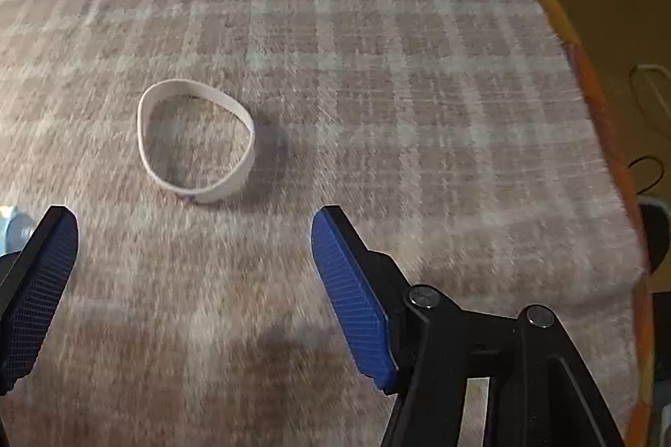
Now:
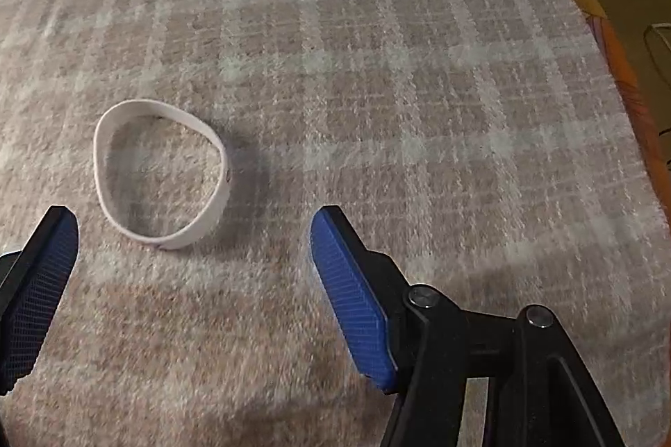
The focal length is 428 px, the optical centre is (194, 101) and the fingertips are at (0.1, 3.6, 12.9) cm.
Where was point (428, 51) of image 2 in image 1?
[422, 59]
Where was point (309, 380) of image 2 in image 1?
[321, 309]
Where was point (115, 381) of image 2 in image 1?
[146, 317]
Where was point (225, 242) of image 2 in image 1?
[249, 198]
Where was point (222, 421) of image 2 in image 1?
[245, 347]
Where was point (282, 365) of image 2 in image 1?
[298, 297]
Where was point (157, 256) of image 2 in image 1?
[189, 209]
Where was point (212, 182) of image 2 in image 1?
[239, 150]
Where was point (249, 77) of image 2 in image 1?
[272, 69]
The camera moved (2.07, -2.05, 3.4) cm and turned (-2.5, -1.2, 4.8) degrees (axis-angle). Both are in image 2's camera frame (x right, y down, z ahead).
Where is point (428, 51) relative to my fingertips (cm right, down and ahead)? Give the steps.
Match in image 1: (422, 59)
Lens distortion: too large to triangulate
Estimated depth: about 17.7 cm
Right of the camera: about 10.8 cm
Down from the camera: about -2.3 cm
Offset = (right, down, depth) - fingertips = (10.8, -2.3, 17.7) - (0.1, 3.6, 12.9) = (10.7, -5.9, 4.8) cm
Is that point where the fingertips would close? no
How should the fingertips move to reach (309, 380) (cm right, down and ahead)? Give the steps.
Match in image 1: (321, 309)
Lens distortion: too large to triangulate
Estimated depth: about 11.1 cm
Right of the camera: about 3.6 cm
Down from the camera: about 8.9 cm
Offset = (right, down, depth) - fingertips = (3.6, 8.9, 11.1) - (0.1, 3.6, 12.9) = (3.5, 5.3, -1.8) cm
Is that point where the fingertips would close? no
